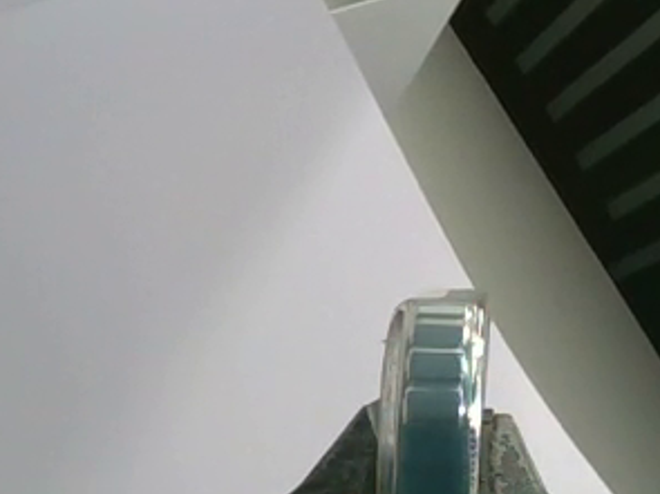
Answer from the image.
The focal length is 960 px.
Quick one: depth of the surface at (x=439, y=255)? Give it in cm. -> 94 cm
What's farther from the viewpoint: the surface at (x=34, y=267) or the surface at (x=374, y=139)? -> The surface at (x=374, y=139)
Estimate the distance that separates the surface at (x=415, y=133) and the surface at (x=171, y=374). Give it in cm. -> 186 cm
Does the surface at (x=450, y=34) lie farther from the camera than the surface at (x=157, y=269)? -> Yep
the depth at the surface at (x=415, y=133)? Give it in cm. -> 260 cm
How far is the surface at (x=171, y=374) from where the picture was taken? Give it in cm. -> 82 cm
